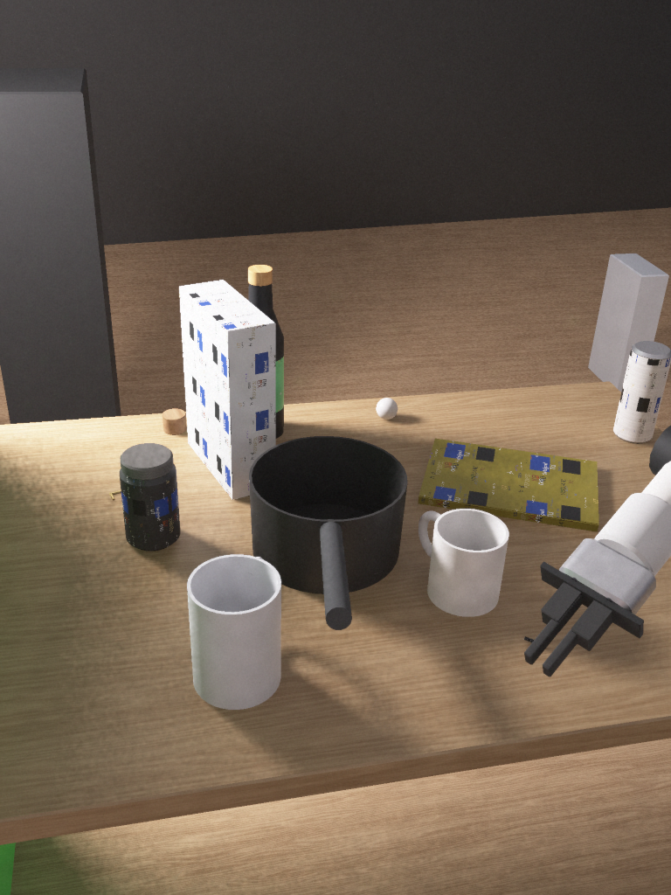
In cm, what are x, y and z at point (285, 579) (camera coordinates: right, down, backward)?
(-5.3, 13.9, -94.5)

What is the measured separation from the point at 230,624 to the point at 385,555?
9.73 inches

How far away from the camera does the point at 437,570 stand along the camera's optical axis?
0.911 meters

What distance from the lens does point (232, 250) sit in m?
4.256

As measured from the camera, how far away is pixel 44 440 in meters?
1.189

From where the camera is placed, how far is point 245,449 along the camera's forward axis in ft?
3.470

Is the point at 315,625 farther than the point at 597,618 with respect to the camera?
Yes

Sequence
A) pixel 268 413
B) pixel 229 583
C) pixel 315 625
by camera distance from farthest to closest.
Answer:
pixel 268 413
pixel 315 625
pixel 229 583

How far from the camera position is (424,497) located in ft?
3.559

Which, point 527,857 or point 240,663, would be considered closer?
point 240,663

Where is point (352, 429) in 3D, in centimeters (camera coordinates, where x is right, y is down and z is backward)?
(2.4, -2.5, -124.3)

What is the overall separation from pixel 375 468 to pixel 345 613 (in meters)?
0.316

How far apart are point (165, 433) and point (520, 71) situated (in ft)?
12.873

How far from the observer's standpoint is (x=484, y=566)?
0.886 m

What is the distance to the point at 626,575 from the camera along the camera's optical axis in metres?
0.755

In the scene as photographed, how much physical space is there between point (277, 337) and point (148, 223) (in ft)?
11.033

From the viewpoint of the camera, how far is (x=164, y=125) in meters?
4.076
